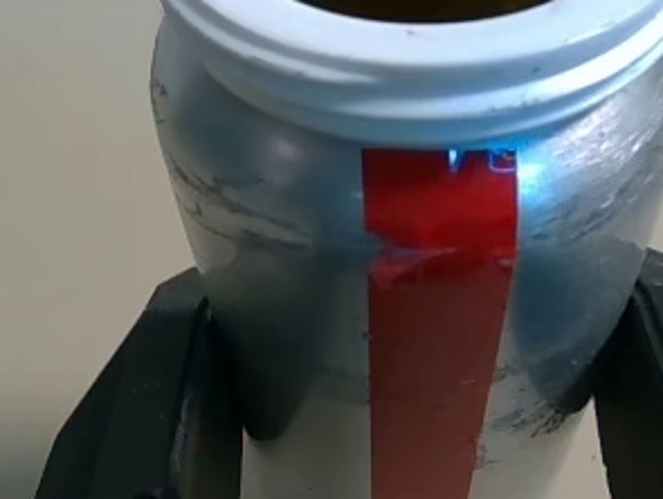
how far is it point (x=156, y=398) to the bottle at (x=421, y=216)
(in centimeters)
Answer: 3.5 centimeters
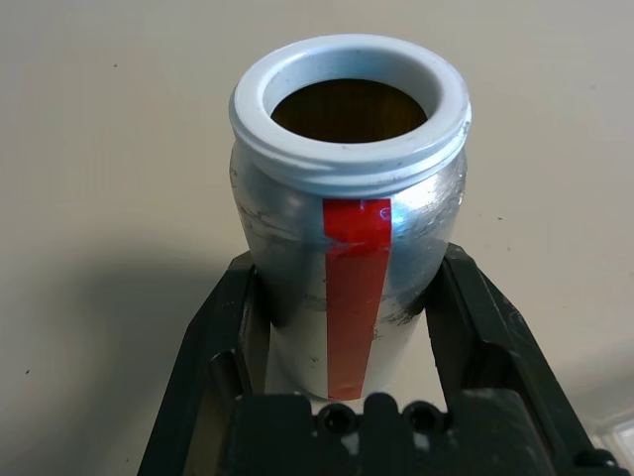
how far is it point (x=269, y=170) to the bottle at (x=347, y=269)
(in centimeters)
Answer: 2.4 centimeters
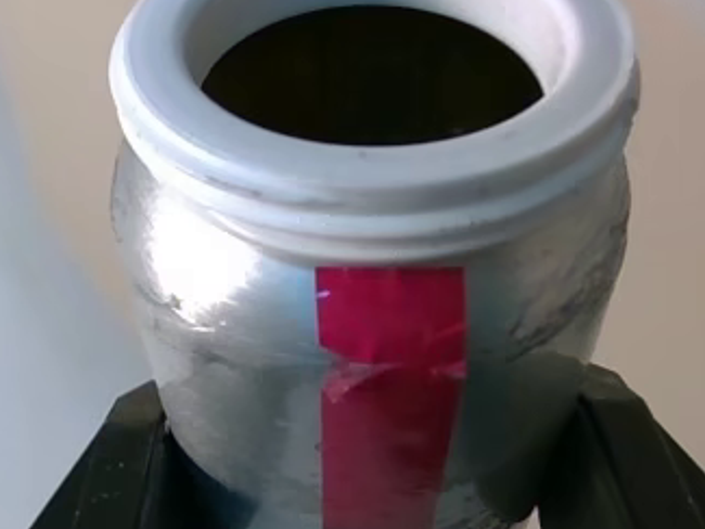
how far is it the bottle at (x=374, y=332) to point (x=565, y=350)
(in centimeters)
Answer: 2.1 centimeters
